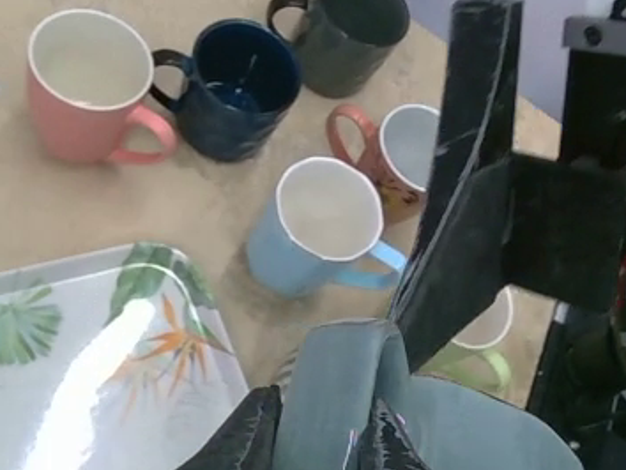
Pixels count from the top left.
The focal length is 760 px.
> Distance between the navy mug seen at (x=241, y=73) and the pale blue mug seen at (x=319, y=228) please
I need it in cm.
17.6 cm
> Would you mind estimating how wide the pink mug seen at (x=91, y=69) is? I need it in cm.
8.2 cm
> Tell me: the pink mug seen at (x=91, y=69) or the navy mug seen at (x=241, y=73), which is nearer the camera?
the pink mug
